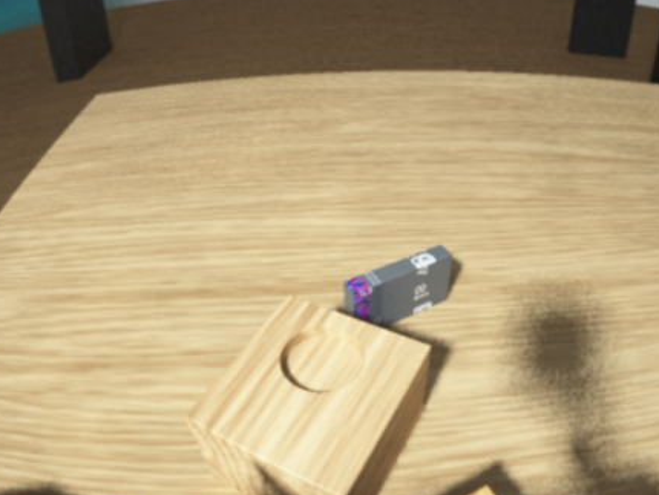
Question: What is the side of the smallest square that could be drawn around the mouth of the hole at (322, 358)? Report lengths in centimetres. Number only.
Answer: 3.2

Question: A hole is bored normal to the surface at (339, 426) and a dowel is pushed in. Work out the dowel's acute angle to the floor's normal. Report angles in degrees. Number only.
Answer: 0

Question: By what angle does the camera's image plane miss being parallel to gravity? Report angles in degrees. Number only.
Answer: 38

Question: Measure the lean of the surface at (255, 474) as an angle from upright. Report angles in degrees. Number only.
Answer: 0

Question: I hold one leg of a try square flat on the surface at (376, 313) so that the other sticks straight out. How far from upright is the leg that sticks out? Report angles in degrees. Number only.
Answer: 90

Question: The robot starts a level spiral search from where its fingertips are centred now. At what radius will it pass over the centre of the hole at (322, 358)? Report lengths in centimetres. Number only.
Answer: 8.8

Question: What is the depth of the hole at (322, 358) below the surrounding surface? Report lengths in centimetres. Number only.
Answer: 0.6

